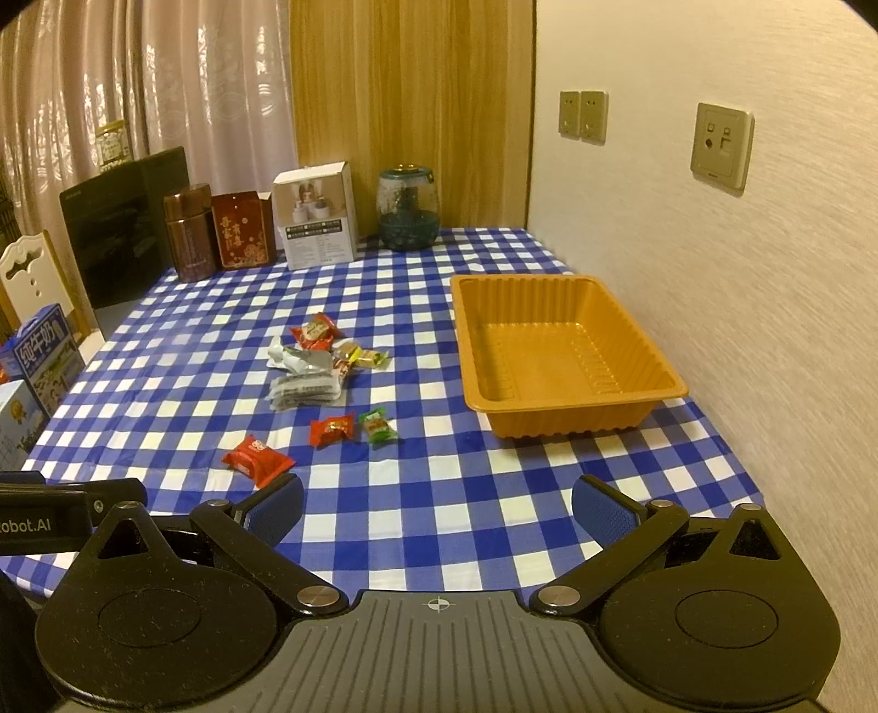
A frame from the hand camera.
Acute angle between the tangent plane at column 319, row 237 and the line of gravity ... 1°
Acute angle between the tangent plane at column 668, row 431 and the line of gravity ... 90°
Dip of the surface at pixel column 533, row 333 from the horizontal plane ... 2°
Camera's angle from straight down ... 55°
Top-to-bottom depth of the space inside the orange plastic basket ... 6.3 cm
